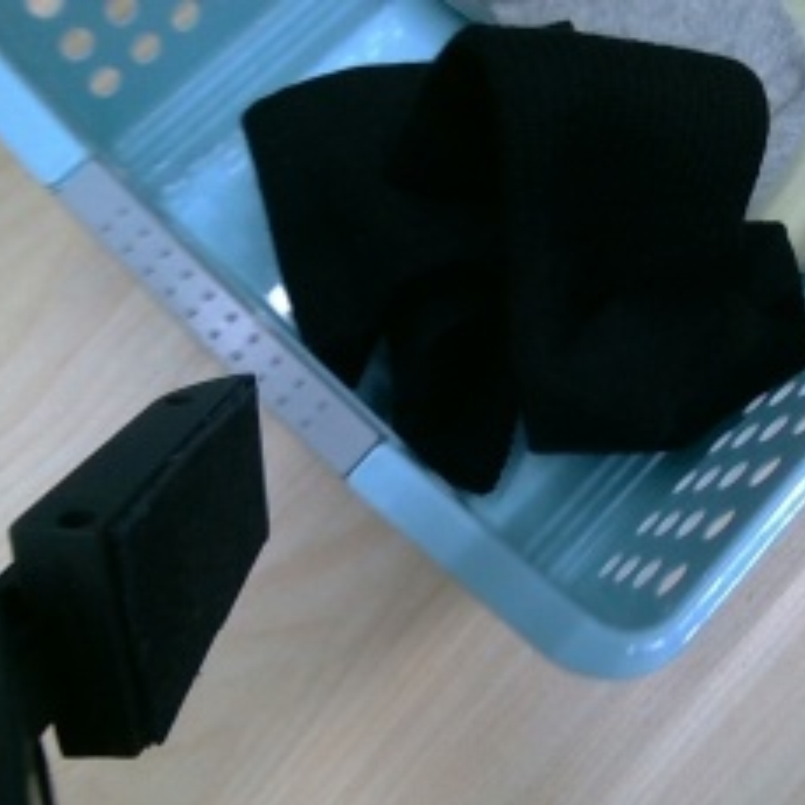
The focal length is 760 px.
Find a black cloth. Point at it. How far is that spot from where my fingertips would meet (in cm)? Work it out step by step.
Where the fingertips would meet: at (569, 463), depth: about 11.2 cm
Black cloth: at (509, 183), depth: about 14.8 cm
Ahead = object depth - fingertip depth = 14.8 - 11.2 = 3.6 cm
Right of the fingertips: about -0.8 cm
Down from the fingertips: about -5.2 cm
Straight-line distance = sqrt(ahead^2 + right^2 + down^2) = sqrt(3.6^2 + (-0.8)^2 + (-5.2)^2) = 6.4 cm
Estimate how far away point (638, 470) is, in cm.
22.4
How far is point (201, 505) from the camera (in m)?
0.08
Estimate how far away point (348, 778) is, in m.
0.21
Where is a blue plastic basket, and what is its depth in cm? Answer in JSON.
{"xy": [600, 547], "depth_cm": 21.5}
